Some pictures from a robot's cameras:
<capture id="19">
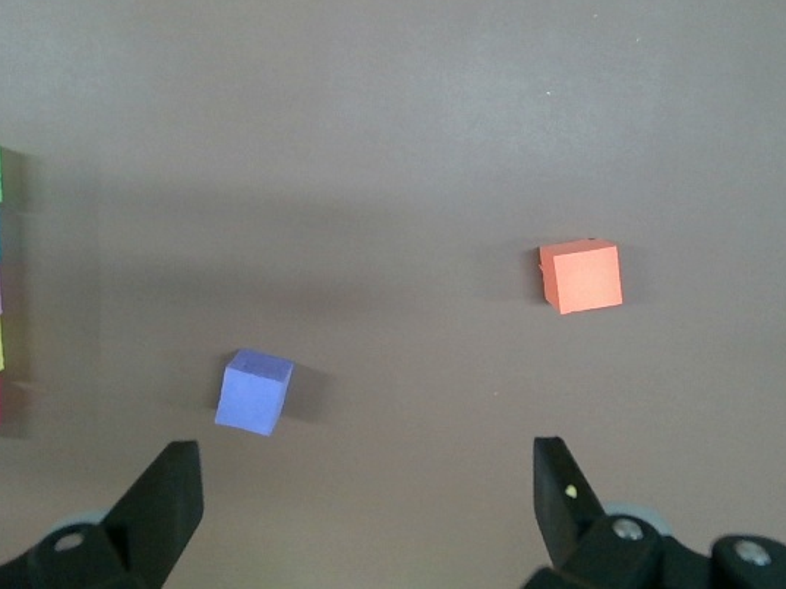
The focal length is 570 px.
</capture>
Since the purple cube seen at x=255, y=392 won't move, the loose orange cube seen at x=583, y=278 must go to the left in the image to meet it.
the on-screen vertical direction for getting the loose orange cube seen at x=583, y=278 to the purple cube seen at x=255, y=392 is down
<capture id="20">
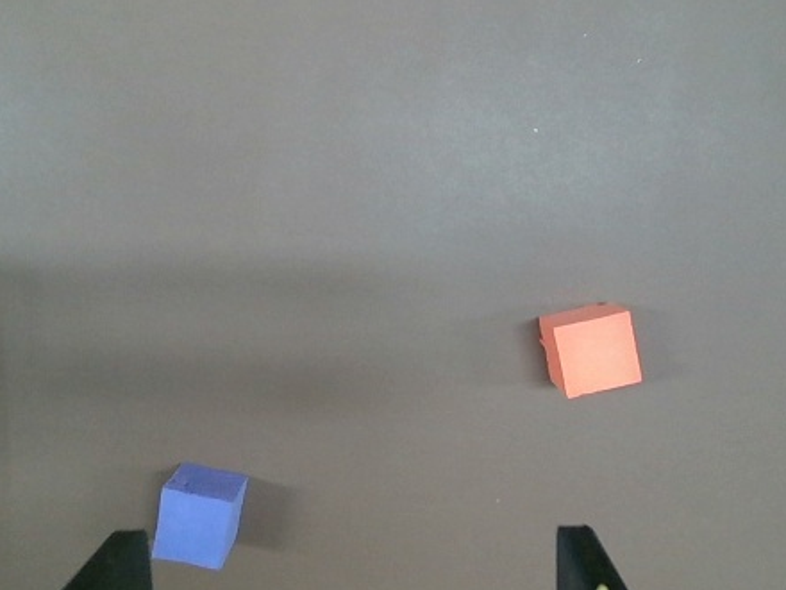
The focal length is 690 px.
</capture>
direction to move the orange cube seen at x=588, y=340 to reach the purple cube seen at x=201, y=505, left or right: left
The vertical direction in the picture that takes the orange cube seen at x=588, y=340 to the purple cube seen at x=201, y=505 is down.
